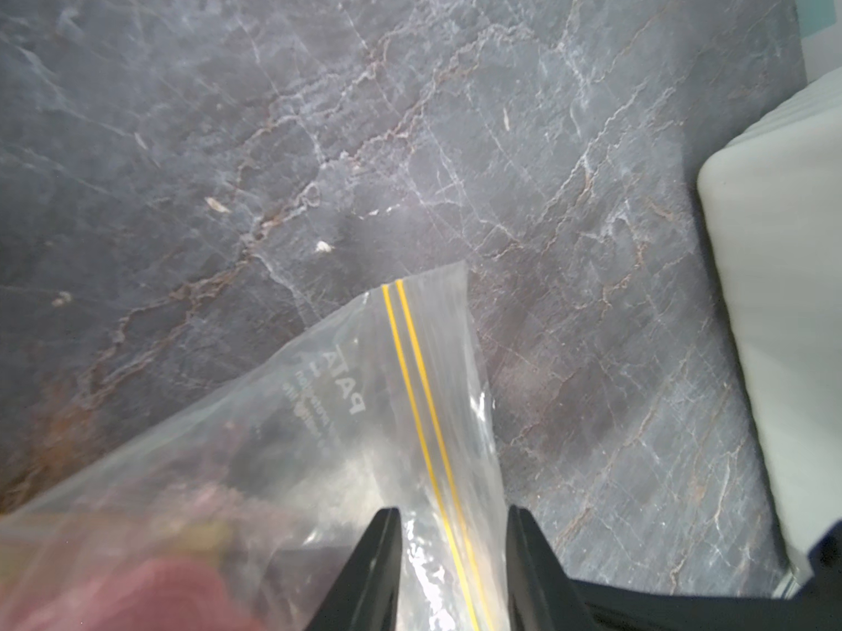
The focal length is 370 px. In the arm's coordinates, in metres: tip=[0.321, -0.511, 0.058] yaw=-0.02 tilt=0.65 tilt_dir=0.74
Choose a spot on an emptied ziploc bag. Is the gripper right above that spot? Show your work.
Emptied ziploc bag: at (177, 557)
Where the gripper would land: (398, 475)
Error right in the picture: about -0.062 m
Error up in the picture: about -0.006 m
Picture right, in the arm's axes = (cos(yaw), sin(yaw)) = (cos(-0.02), sin(-0.02)) = (1.000, -0.020)
Picture up, in the arm's axes = (-sin(yaw), cos(yaw)) = (0.020, 1.000)
Move = error right * picture right + error up * picture up = -0.062 * (1.000, -0.020) + (-0.006) * (0.020, 1.000) = (-0.062, -0.005) m
Target = tip + move = (0.321, -0.511) + (-0.062, -0.005) = (0.259, -0.516) m
Length of the move = sqrt((-0.062)^2 + (-0.005)^2) = 0.062 m
Lined up (within 0.02 m)? 0.062 >= 0.02, so no
